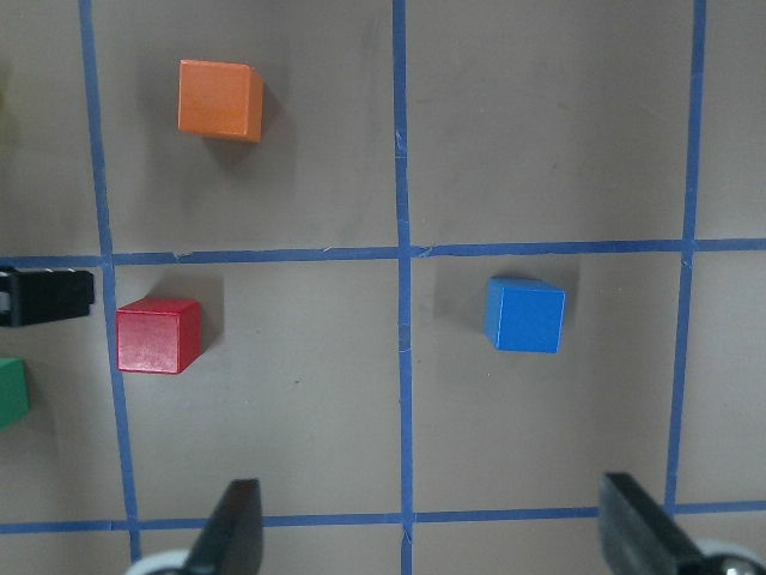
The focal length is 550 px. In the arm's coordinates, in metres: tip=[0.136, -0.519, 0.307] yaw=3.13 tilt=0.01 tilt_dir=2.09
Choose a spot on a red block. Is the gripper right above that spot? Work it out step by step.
Red block: at (158, 330)
Spot straight below the gripper: (399, 319)
Offset right in the image ≈ -0.183 m
Offset up in the image ≈ 0.003 m
Image right, in the arm's axes = (cos(yaw), sin(yaw)) = (cos(3.13), sin(3.13)) = (-1.000, 0.012)
Image up, in the arm's axes = (-sin(yaw), cos(yaw)) = (-0.012, -1.000)
Move = offset right · image right + offset up · image up = -0.183 · (-1.000, 0.012) + 0.003 · (-0.012, -1.000) = (0.183, -0.005) m
Goal = tip + move = (0.136, -0.519) + (0.183, -0.005) = (0.319, -0.524) m
Length of the move = √(0.183² + (-0.005)²) = 0.183 m
Lined up (within 0.02 m)? 0.183 ≥ 0.02, so no
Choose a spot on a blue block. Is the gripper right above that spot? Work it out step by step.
Blue block: at (524, 308)
Spot straight below the gripper: (399, 319)
Offset right in the image ≈ 0.095 m
Offset up in the image ≈ 0.014 m
Image right, in the arm's axes = (cos(yaw), sin(yaw)) = (cos(3.13), sin(3.13)) = (-1.000, 0.012)
Image up, in the arm's axes = (-sin(yaw), cos(yaw)) = (-0.012, -1.000)
Move = offset right · image right + offset up · image up = 0.095 · (-1.000, 0.012) + 0.014 · (-0.012, -1.000) = (-0.095, -0.013) m
Goal = tip + move = (0.136, -0.519) + (-0.095, -0.013) = (0.041, -0.532) m
Length of the move = √((-0.095)² + (-0.013)²) = 0.096 m
Lined up (within 0.02 m)? 0.096 ≥ 0.02, so no
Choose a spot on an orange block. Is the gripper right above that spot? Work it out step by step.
Orange block: at (219, 95)
Spot straight below the gripper: (399, 319)
Offset right in the image ≈ -0.126 m
Offset up in the image ≈ 0.172 m
Image right, in the arm's axes = (cos(yaw), sin(yaw)) = (cos(3.13), sin(3.13)) = (-1.000, 0.012)
Image up, in the arm's axes = (-sin(yaw), cos(yaw)) = (-0.012, -1.000)
Move = offset right · image right + offset up · image up = -0.126 · (-1.000, 0.012) + 0.172 · (-0.012, -1.000) = (0.124, -0.174) m
Goal = tip + move = (0.136, -0.519) + (0.124, -0.174) = (0.260, -0.693) m
Length of the move = √(0.124² + (-0.174)²) = 0.214 m
Lined up (within 0.02 m)? 0.214 ≥ 0.02, so no
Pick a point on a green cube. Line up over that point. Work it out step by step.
Green cube: at (14, 400)
Spot straight below the gripper: (399, 319)
Offset right in the image ≈ -0.321 m
Offset up in the image ≈ -0.062 m
Image right, in the arm's axes = (cos(yaw), sin(yaw)) = (cos(3.13), sin(3.13)) = (-1.000, 0.012)
Image up, in the arm's axes = (-sin(yaw), cos(yaw)) = (-0.012, -1.000)
Move = offset right · image right + offset up · image up = -0.321 · (-1.000, 0.012) + (-0.062) · (-0.012, -1.000) = (0.322, 0.058) m
Goal = tip + move = (0.136, -0.519) + (0.322, 0.058) = (0.458, -0.461) m
Length of the move = √(0.322² + 0.058²) = 0.327 m
Lined up to begin with (within 0.02 m)? 0.327 ≥ 0.02, so no
